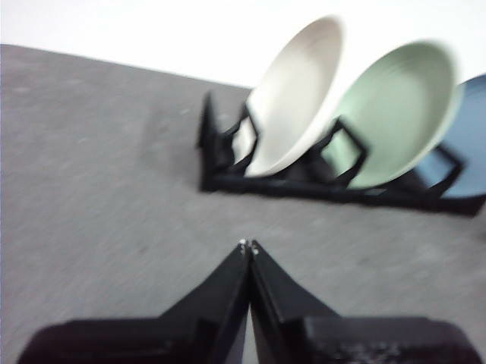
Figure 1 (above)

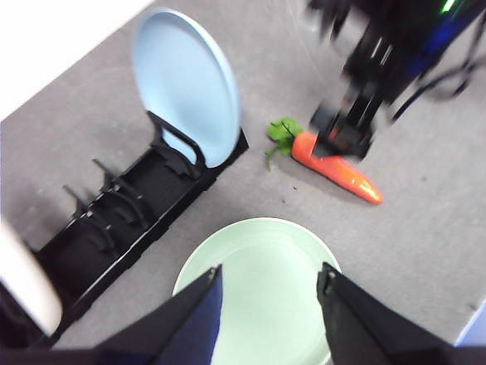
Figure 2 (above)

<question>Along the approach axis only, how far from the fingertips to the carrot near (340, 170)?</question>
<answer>approximately 348 millimeters</answer>
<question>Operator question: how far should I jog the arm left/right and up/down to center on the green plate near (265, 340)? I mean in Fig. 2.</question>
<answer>left 6 millimeters, down 221 millimeters</answer>
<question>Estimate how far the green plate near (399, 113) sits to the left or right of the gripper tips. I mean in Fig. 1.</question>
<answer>right 197 millimeters</answer>
